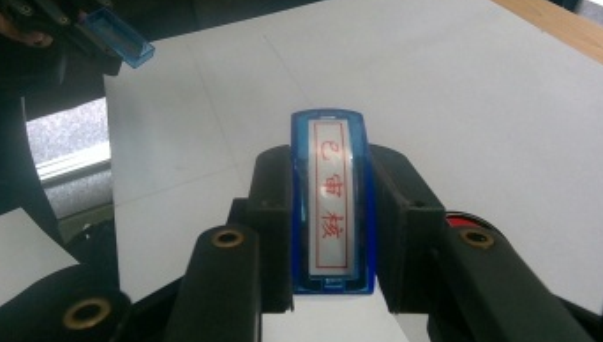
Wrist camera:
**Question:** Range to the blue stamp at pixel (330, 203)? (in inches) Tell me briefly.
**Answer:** I'd estimate 3.6 in.

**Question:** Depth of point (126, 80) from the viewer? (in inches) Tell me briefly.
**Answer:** Approximately 17.1 in.

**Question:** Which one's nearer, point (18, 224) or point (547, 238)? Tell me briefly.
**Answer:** The closer one is point (547, 238).

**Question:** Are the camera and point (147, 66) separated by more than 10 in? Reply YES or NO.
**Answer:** YES

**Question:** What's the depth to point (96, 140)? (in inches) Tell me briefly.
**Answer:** Close to 55.6 in.

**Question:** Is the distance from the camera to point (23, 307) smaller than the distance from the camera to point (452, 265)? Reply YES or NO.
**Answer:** NO

